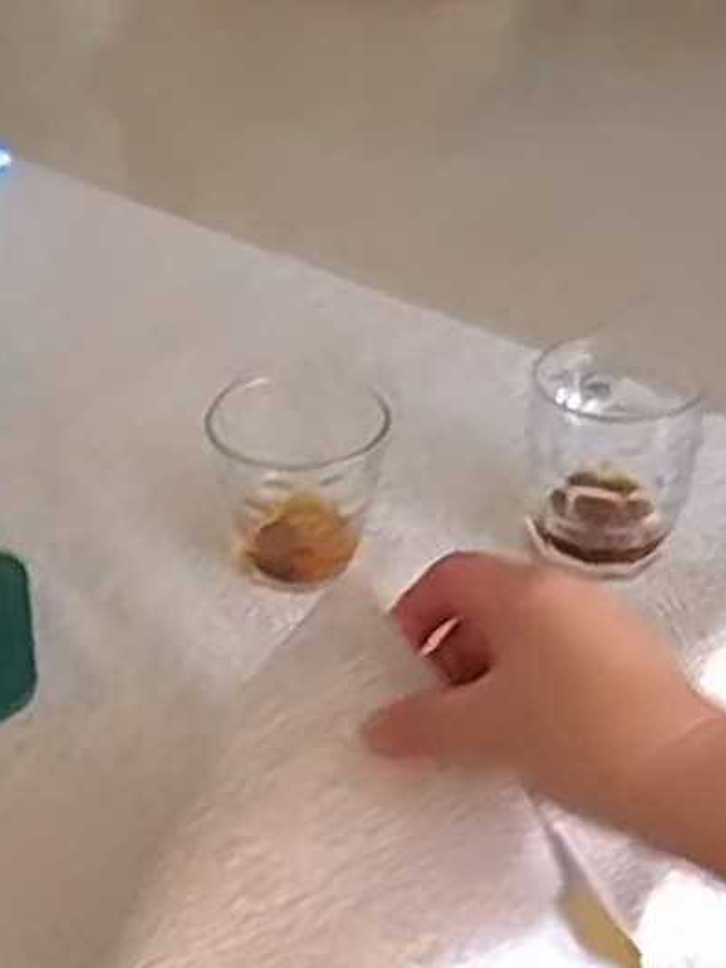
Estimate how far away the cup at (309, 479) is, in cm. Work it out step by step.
Endpoints: (301, 367), (301, 591)
Actual size ≈ 10.5 cm
Size in pixels = 591 - 367 = 224 px
Focal length ≈ 1390 px
Distance = focal length * actual size / size in pixels = 1390 * 10.5 / 224 = 65.2 cm
